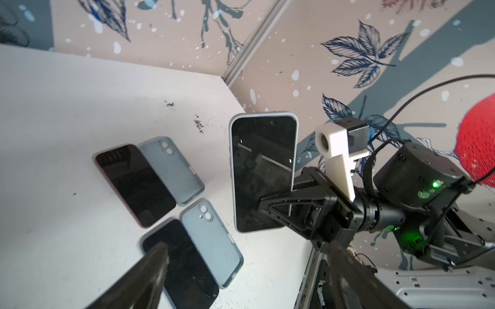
Sliding the black phone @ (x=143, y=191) straight sideways out of the frame, which way is the longer trip, right or left?
right

Suppose the planner mirrors the frame horizontally. Which side, right or left, holds the black phone?
right

